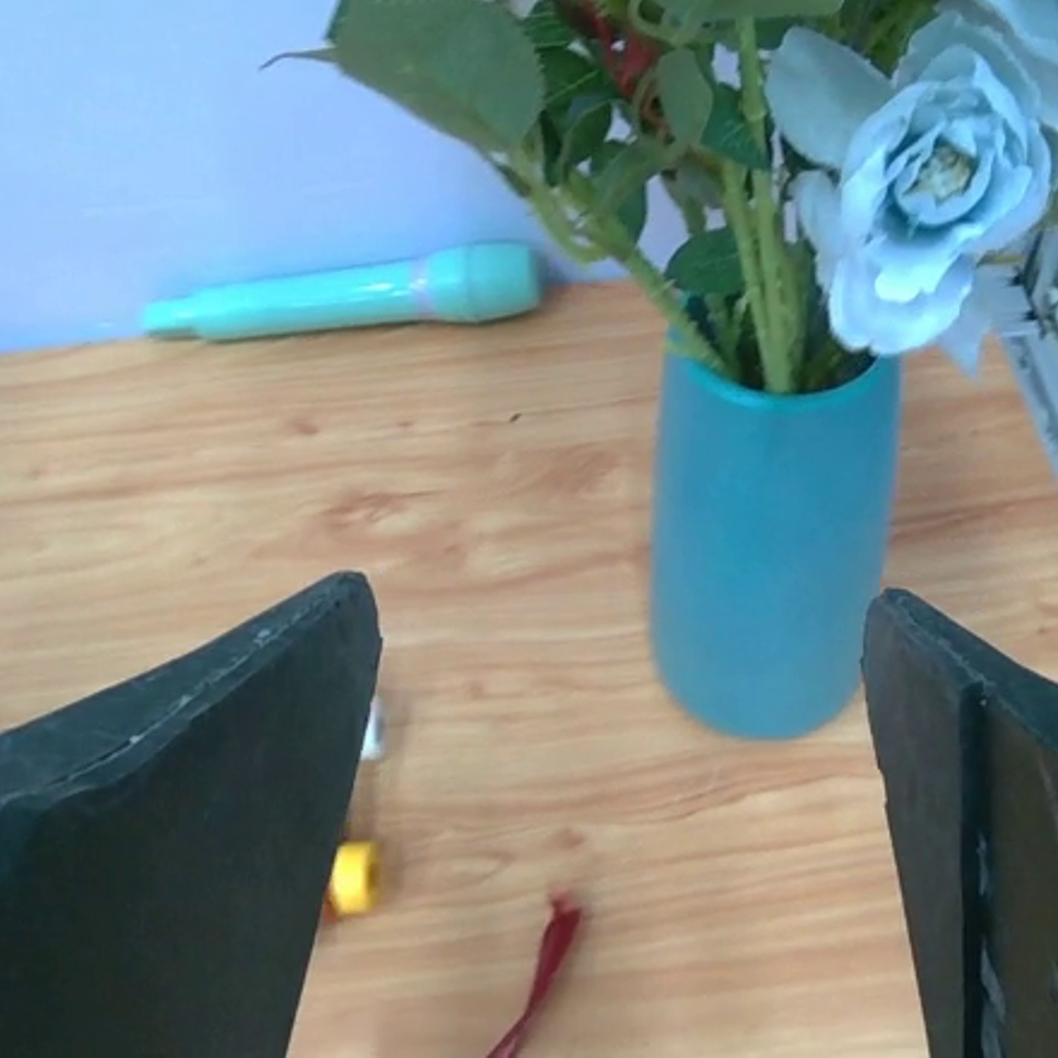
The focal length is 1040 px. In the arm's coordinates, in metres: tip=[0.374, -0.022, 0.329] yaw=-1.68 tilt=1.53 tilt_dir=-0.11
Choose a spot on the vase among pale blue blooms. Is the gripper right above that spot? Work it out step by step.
Vase among pale blue blooms: pixel (924, 169)
Spot straight below the gripper: (696, 1010)
Error right in the picture ~ 0.057 m
Error up in the picture ~ 0.092 m
Picture right, in the arm's axes = (cos(yaw), sin(yaw)) = (cos(-1.68), sin(-1.68)) = (-0.109, -0.994)
Picture up, in the arm's axes = (-sin(yaw), cos(yaw)) = (0.994, -0.109)
Move = error right * picture right + error up * picture up = 0.057 * (-0.109, -0.994) + 0.092 * (0.994, -0.109) = (0.085, -0.067) m
Goal = tip + move = (0.374, -0.022) + (0.085, -0.067) = (0.459, -0.089) m
Length of the move = sqrt(0.085**2 + (-0.067)**2) = 0.108 m
Lined up (within 0.02 m)? 0.108 >= 0.02, so no
